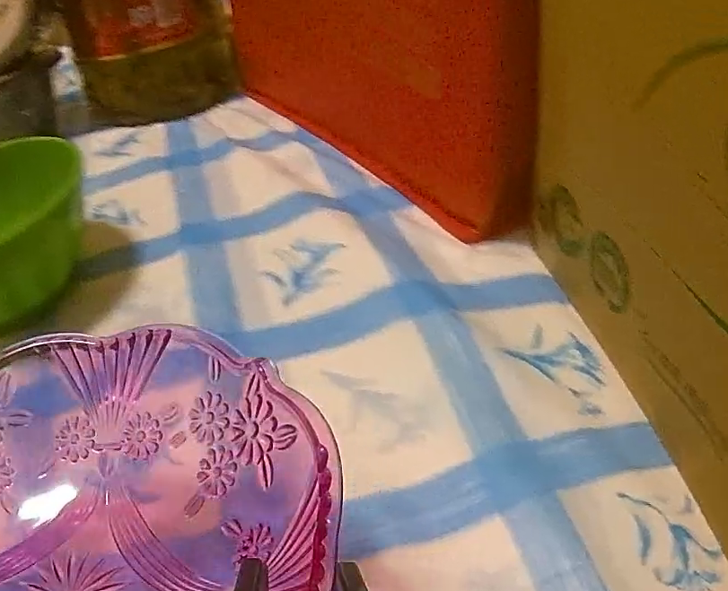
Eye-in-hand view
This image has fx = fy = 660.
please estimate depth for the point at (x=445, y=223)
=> approx. 429 millimetres
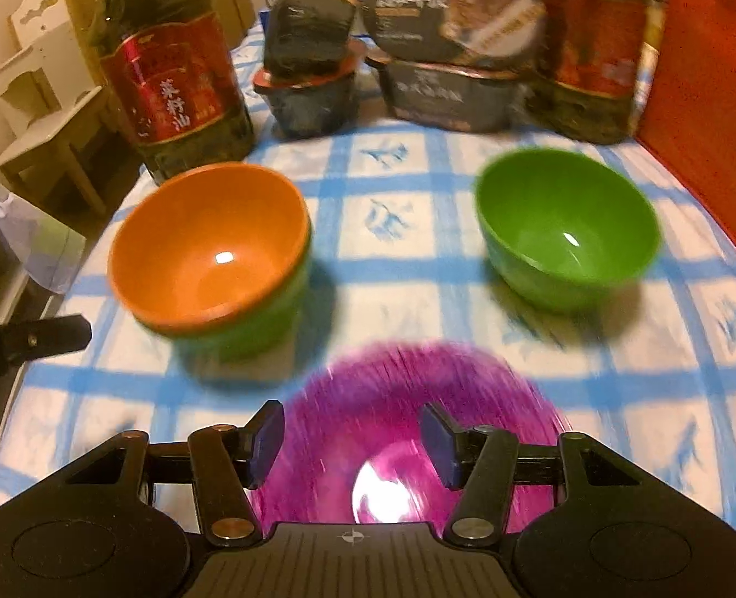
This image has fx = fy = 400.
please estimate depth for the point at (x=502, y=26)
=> approx. 352 millimetres
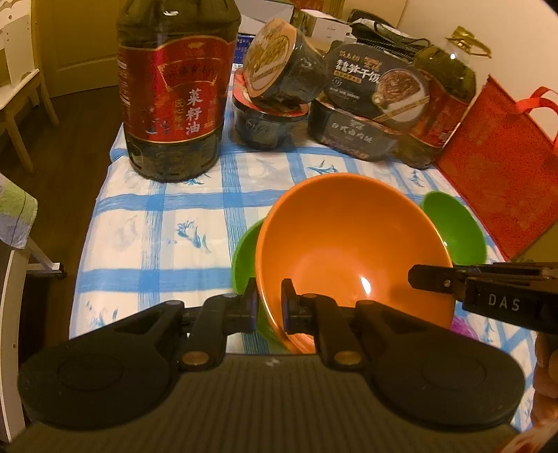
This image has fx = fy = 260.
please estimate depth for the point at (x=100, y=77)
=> approx. 1229 millimetres
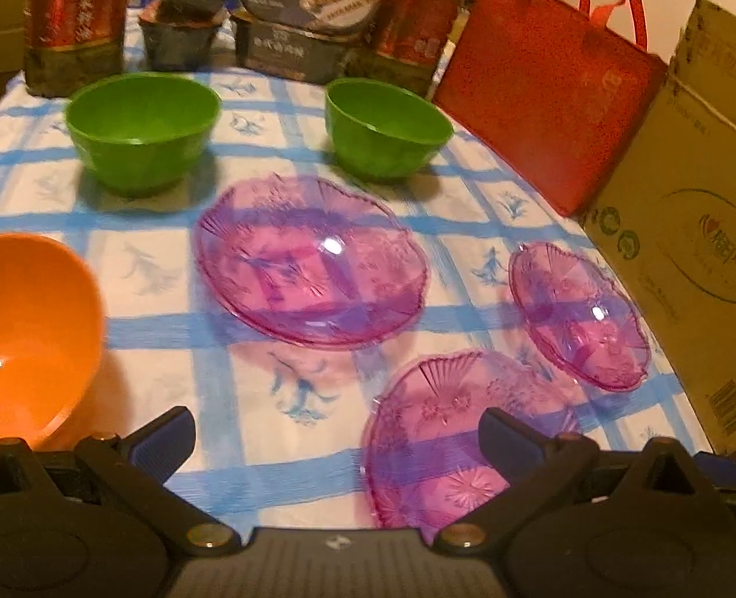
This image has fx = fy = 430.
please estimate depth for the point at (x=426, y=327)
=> approx. 354 millimetres
